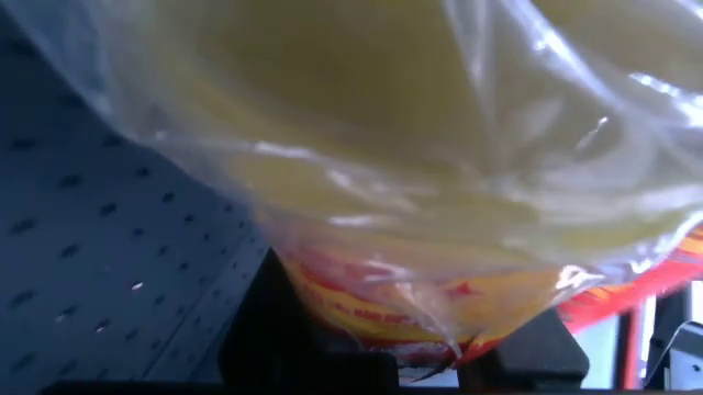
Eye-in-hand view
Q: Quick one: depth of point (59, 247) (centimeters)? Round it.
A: Looks like 16 cm.
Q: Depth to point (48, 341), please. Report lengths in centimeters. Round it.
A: Approximately 17 cm.
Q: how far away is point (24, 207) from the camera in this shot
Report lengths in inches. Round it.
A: Looks like 6 in.
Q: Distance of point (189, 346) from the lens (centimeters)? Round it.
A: About 27 cm.
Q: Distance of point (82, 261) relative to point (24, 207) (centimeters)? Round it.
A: Best guess: 4 cm.
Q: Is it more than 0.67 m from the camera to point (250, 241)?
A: no
